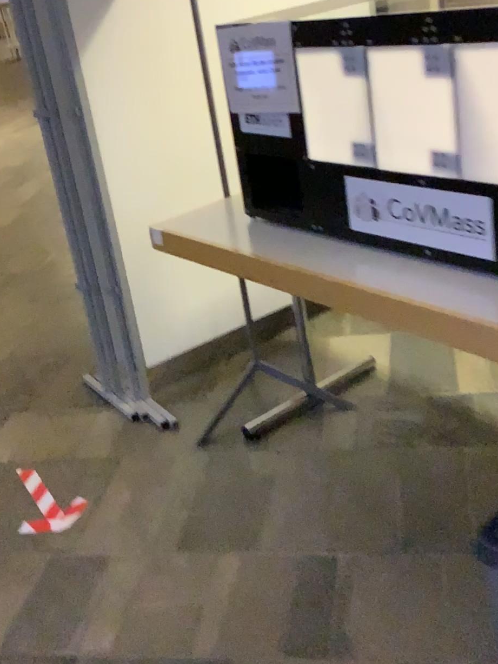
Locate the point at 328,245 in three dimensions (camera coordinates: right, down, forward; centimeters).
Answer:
(19, -21, 204)

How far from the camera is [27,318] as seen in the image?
4064 millimetres

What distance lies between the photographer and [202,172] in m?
2.90

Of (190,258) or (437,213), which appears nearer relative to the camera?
(437,213)

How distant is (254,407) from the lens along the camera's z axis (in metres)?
2.92

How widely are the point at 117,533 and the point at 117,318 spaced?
72 centimetres

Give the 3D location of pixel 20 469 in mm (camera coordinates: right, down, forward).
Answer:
(-737, 438, 2788)

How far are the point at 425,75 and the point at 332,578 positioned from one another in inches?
46.9

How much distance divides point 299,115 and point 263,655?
47.7 inches

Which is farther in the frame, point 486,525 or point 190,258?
point 190,258

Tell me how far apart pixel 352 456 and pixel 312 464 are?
122 millimetres

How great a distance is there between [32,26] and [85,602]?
160 centimetres

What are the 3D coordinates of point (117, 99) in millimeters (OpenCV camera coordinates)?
(-406, -715, 2590)

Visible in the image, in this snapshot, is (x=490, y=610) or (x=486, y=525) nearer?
(x=486, y=525)

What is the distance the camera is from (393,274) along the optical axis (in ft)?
5.98

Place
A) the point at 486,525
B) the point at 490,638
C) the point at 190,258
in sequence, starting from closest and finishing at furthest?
1. the point at 486,525
2. the point at 490,638
3. the point at 190,258

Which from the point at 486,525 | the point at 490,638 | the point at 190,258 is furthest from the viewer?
the point at 190,258

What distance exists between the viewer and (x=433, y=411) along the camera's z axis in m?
2.73

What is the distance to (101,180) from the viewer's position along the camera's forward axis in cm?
263

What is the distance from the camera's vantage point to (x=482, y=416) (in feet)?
8.68

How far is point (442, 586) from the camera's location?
203 centimetres

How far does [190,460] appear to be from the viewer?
269cm

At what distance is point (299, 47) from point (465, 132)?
484 mm
